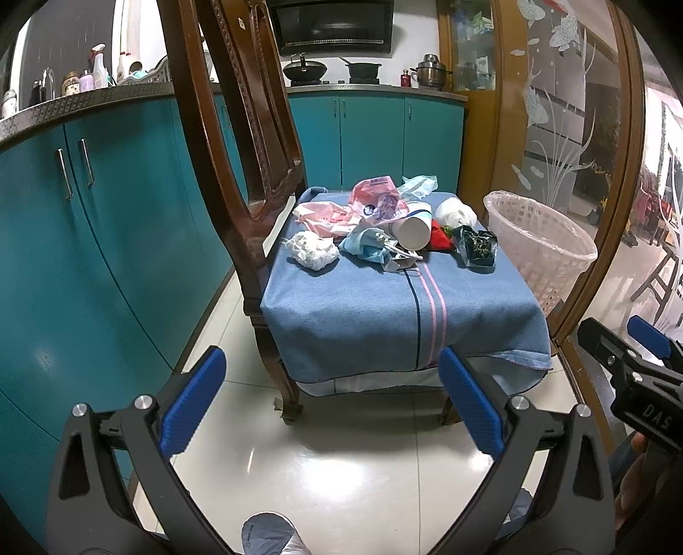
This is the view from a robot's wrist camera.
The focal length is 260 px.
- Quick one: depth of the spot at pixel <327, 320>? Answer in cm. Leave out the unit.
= 31.9
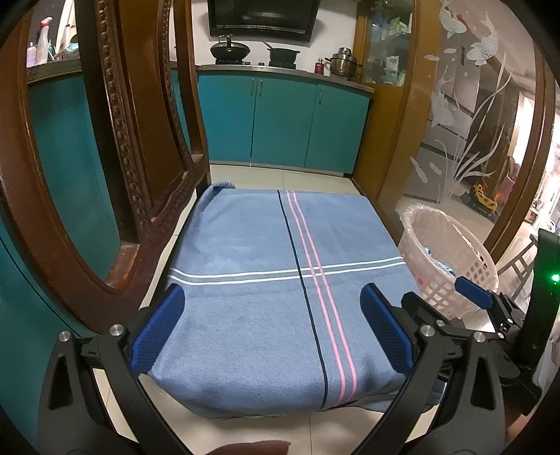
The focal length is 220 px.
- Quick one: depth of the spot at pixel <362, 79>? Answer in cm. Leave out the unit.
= 148.7
